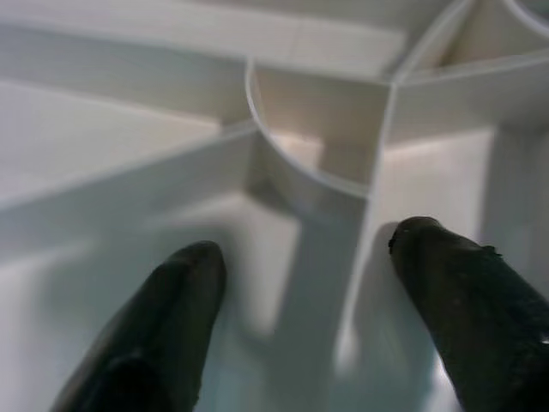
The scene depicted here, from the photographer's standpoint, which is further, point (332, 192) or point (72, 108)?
point (72, 108)

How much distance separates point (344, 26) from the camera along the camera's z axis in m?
0.144

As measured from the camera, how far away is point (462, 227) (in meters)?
0.105

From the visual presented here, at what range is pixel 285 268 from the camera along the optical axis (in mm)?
105

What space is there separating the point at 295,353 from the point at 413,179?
0.063 meters

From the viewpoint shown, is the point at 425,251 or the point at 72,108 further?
the point at 72,108

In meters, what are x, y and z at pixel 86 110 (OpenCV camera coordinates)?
(-0.076, -0.038, 0.137)

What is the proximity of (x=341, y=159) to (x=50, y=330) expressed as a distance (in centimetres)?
10.8

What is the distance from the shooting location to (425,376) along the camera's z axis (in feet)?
0.294

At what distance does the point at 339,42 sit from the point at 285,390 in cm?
12.9

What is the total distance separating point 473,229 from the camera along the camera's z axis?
0.105m

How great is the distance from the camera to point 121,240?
0.112 metres

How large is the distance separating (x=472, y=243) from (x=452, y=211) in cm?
3.1

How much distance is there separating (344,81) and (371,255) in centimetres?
4.9

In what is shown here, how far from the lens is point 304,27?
0.485 ft

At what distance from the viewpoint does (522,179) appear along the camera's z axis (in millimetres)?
109

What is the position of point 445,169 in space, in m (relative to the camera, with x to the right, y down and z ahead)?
(0.054, -0.011, 0.111)

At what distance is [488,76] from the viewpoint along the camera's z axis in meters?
0.095

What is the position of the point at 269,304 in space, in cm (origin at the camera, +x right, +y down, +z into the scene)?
(-0.2, 2.9, 10.2)

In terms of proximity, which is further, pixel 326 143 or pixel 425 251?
pixel 326 143
